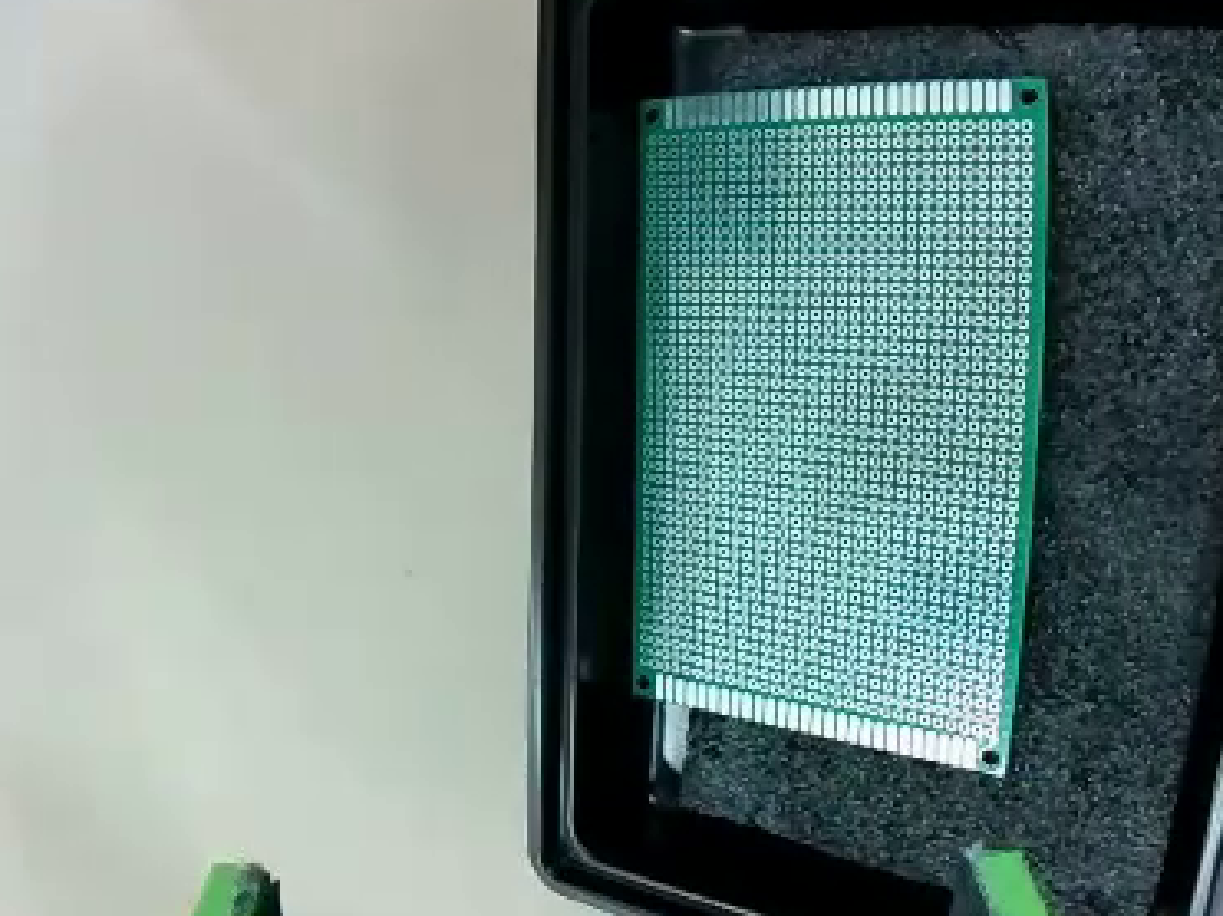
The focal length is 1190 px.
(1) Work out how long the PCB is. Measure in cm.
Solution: 12.1
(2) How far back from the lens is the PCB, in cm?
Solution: 20.9
